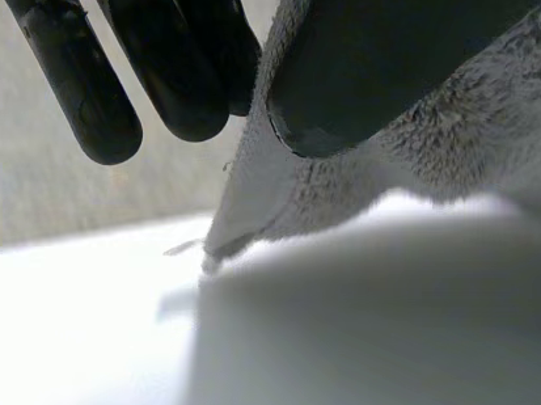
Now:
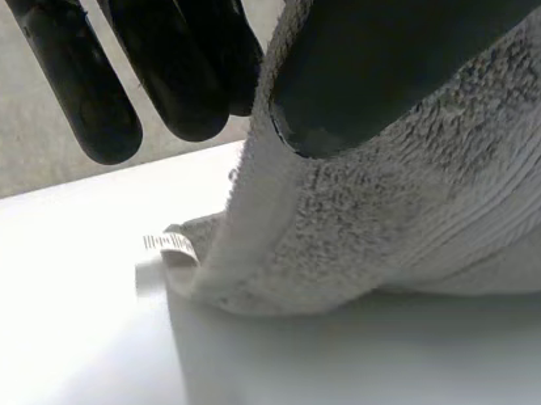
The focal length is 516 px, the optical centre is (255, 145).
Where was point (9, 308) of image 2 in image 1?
[23, 394]
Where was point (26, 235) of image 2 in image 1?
[47, 295]
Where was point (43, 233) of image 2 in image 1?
[65, 295]
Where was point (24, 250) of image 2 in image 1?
[43, 315]
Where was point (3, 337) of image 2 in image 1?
out of view
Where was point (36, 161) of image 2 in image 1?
[62, 208]
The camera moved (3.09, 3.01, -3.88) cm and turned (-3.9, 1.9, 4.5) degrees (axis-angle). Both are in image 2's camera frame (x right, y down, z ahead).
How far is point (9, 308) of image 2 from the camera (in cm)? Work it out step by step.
Same point in image 1: (23, 394)
Lens distortion: small
Without the rotation = (23, 394) rotated by (3.9, -1.9, -4.5) degrees = (28, 373)
Shift in y = 373 − 308 = 65 px
Pixels from centre = 373 − 145 = 228 px
Depth = (focal length × move down − pixels from centre × move ahead) ÷ shift = (516 × 3.01 − 228 × (-3.88)) ÷ 65 = (1553.16 − (-884.64)) ÷ 65 = 2437.8 ÷ 65 = 37.5 cm
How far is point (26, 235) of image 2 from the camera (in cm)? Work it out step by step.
Same point in image 1: (47, 295)
Lens distortion: small
Without the rotation = (47, 295) rotated by (3.9, -1.9, -4.5) degrees = (42, 276)
Shift in y = 276 − 235 = 41 px
Pixels from centre = 276 − 145 = 131 px
Depth = (focal length × move down − pixels from centre × move ahead) ÷ shift = (516 × 3.01 − 131 × (-3.88)) ÷ 41 = (1553.16 − (-508.28)) ÷ 41 = 2061.44 ÷ 41 = 50.3 cm
